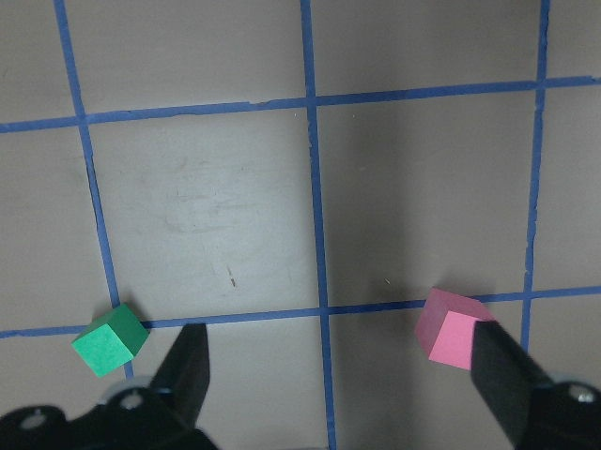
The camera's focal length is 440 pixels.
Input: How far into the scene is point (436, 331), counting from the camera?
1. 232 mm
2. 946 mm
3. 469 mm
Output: 3.
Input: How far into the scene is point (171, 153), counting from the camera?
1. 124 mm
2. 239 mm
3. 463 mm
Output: 3.
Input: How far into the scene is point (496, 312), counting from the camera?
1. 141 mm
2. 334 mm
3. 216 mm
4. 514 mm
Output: 4.
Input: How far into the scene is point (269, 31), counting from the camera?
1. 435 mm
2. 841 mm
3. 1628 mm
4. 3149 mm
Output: 1.
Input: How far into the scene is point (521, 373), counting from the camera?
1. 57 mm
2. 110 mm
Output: 2.
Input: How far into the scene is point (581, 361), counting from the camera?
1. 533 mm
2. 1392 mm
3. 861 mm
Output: 1.
